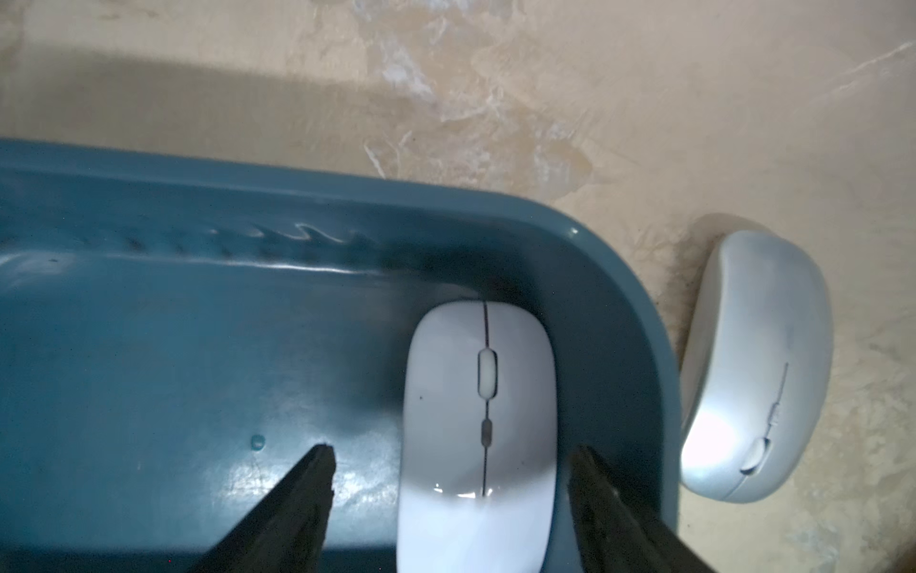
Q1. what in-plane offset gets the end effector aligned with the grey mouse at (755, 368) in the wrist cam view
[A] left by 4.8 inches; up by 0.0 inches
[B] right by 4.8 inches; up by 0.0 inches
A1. B

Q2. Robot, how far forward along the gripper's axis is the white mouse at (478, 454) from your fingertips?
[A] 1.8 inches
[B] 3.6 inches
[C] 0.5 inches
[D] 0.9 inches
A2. C

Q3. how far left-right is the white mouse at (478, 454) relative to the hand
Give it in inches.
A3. Right by 0.3 inches.

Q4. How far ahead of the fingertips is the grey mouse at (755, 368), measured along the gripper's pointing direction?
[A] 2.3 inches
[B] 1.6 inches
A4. B

